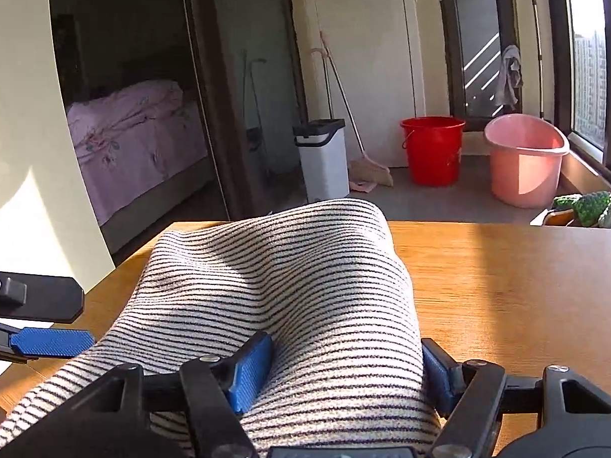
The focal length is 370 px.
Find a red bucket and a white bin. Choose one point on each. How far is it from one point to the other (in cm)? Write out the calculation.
Red bucket: at (433, 139), depth ~ 178.2 cm
White bin: at (319, 139), depth ~ 165.9 cm
Difference across the image ~ 56.6 cm
Depth difference = 178.2 - 165.9 = 12.3 cm
Straight-line distance = sqrt(difference across the image**2 + depth difference**2) = sqrt(56.6**2 + 12.3**2) = 57.9 cm
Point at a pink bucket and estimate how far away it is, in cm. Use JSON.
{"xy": [522, 182], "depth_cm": 152.2}
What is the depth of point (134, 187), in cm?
157.4
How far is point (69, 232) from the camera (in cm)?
59.3
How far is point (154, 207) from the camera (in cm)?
173.1
